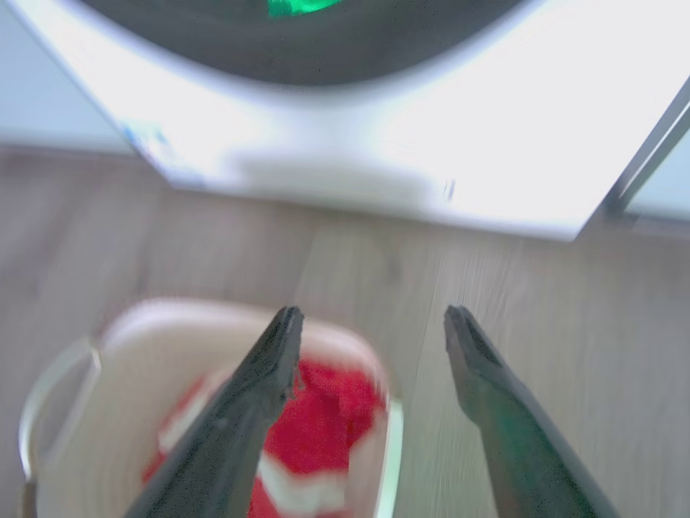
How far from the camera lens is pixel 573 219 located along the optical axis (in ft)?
1.286

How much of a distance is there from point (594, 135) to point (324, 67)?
23.6 cm

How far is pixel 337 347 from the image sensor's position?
0.307 m

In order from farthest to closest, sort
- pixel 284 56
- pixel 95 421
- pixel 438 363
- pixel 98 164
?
pixel 98 164 > pixel 438 363 > pixel 95 421 > pixel 284 56

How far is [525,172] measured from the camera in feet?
1.149

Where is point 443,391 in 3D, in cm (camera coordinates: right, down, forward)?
(11.1, 14.8, 39.5)

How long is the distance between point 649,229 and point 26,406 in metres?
0.865

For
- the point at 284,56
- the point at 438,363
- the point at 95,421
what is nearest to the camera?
the point at 284,56

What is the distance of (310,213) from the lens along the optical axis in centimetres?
54.4

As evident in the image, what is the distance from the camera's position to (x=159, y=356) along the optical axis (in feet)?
1.229

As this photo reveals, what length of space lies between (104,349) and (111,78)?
0.292 m

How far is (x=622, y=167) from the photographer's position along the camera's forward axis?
313mm

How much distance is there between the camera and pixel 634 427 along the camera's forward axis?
342 millimetres

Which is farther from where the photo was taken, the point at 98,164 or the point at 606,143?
the point at 98,164

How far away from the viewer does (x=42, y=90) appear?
18.68 inches

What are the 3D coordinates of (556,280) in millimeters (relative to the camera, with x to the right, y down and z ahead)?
(262, 26, 425)

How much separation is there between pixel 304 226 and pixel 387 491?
0.371 m

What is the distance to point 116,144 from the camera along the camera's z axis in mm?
554

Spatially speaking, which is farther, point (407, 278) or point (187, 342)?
point (407, 278)

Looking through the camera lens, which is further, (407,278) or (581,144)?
(407,278)

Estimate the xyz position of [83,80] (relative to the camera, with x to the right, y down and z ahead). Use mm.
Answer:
(-304, -207, 419)

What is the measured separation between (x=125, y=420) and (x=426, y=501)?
30.8cm

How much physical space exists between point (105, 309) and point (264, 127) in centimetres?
36.9
